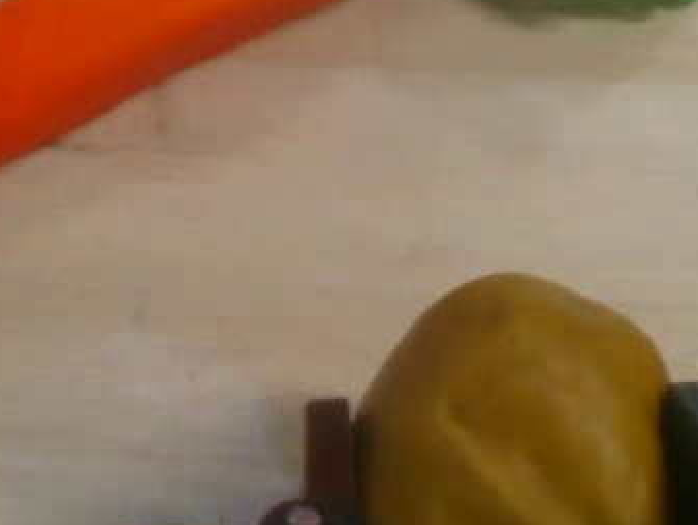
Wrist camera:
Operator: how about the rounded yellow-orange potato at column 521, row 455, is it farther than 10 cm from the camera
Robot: yep
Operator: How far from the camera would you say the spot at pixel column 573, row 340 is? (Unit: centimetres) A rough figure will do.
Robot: 18 cm
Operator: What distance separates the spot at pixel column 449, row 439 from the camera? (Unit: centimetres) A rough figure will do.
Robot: 17 cm
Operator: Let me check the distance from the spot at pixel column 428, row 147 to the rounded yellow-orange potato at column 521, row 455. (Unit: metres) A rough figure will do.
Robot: 0.15 m
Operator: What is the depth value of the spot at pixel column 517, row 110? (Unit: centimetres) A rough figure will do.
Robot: 31 cm
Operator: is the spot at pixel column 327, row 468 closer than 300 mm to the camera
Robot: yep
